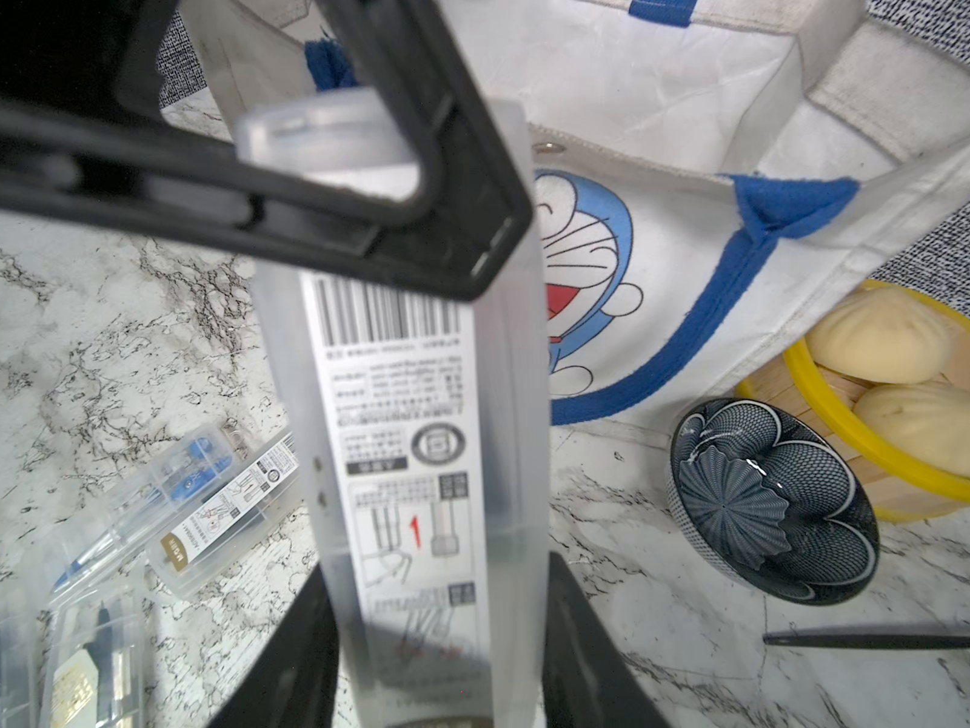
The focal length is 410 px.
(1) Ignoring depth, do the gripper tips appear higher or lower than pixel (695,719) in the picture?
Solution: higher
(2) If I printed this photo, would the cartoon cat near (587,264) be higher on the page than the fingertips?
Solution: yes
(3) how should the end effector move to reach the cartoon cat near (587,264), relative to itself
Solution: right: 7.5 centimeters, up: 3.4 centimeters, forward: 14.1 centimeters
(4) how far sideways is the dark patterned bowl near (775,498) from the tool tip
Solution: right: 23.2 centimeters
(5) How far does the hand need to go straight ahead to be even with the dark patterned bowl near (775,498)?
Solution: 14.8 centimeters
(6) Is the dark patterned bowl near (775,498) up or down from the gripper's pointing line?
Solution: down
